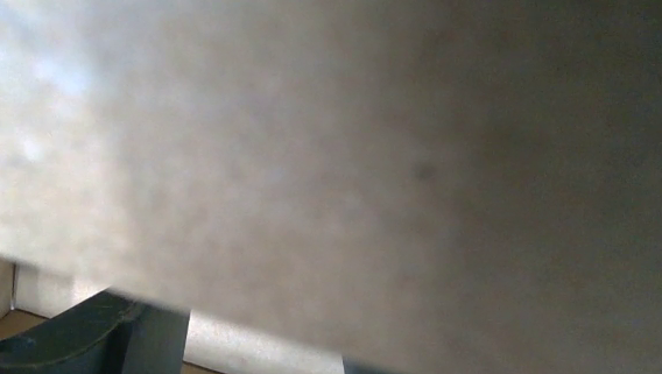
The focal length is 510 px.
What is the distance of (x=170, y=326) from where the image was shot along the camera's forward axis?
0.110m

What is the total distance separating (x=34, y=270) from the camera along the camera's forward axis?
0.586 feet

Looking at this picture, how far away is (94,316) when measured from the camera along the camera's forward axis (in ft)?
0.268

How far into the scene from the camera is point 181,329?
12.3 centimetres

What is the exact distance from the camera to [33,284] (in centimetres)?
18.0

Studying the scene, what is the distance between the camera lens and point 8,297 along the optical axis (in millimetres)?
183

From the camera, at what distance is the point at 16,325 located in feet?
0.606
